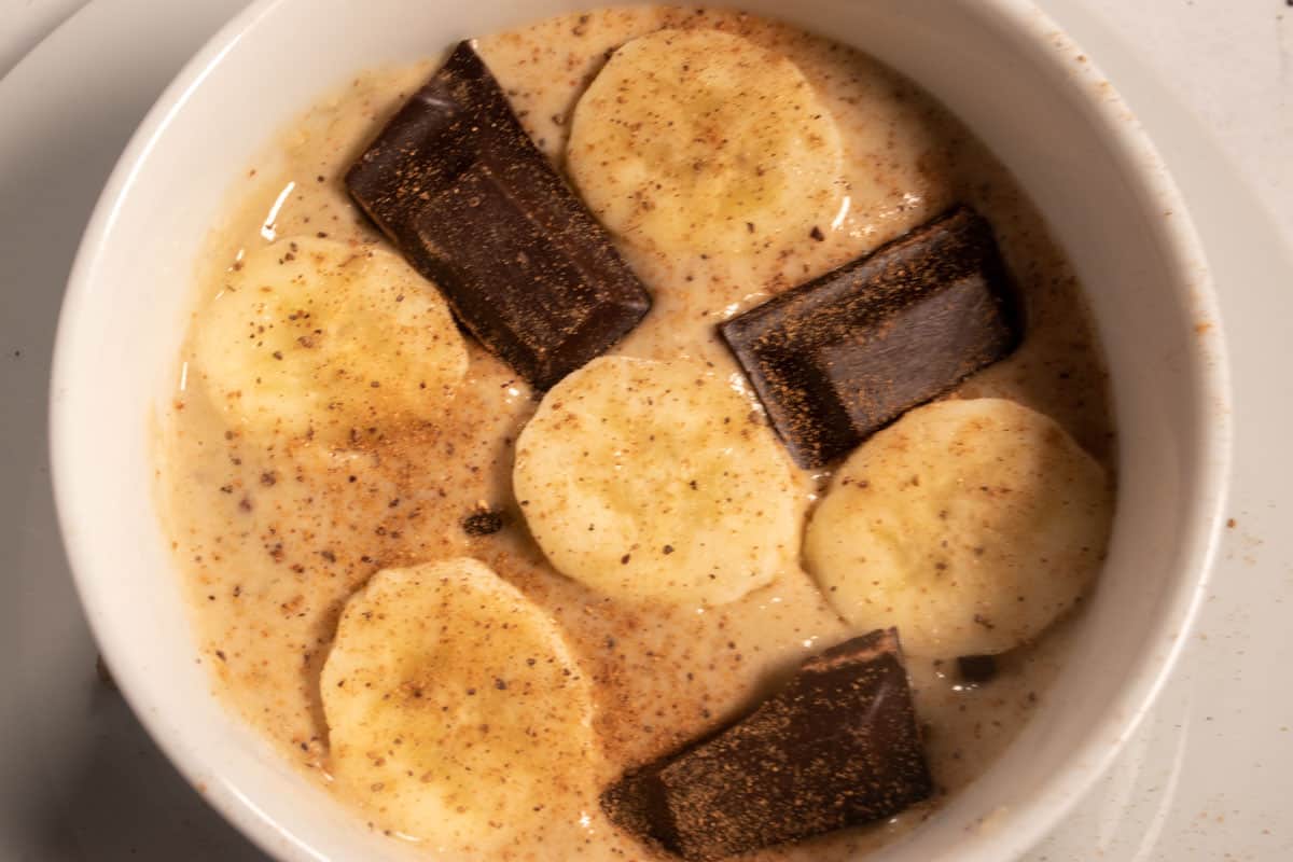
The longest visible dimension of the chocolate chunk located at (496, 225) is 31 millimeters.
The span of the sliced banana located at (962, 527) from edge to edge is 31 millimeters.
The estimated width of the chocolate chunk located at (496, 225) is 17 millimeters.
